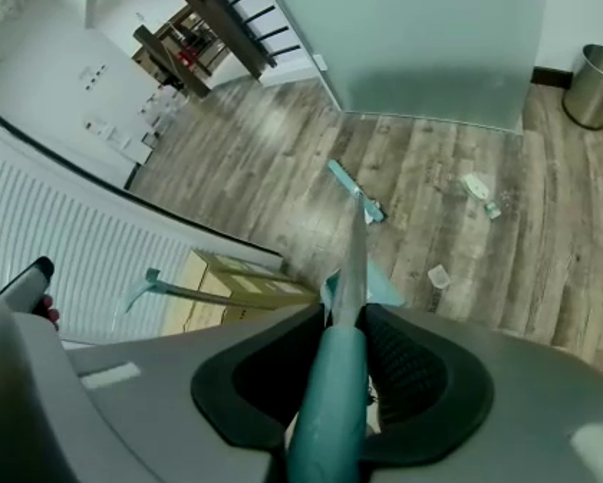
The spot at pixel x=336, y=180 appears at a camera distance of 38.7 inches.
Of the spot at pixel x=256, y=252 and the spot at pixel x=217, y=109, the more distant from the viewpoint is the spot at pixel x=217, y=109.
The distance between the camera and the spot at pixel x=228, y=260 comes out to 30.0 inches.
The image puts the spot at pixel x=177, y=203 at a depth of 75.6 inches.
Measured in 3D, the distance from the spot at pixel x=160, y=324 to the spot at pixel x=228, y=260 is 12.6 inches.
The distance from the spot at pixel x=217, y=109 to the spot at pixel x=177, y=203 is 44.9 inches.
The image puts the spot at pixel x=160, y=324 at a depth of 26.9 inches.
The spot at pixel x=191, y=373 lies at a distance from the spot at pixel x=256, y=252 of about 34.6 inches.
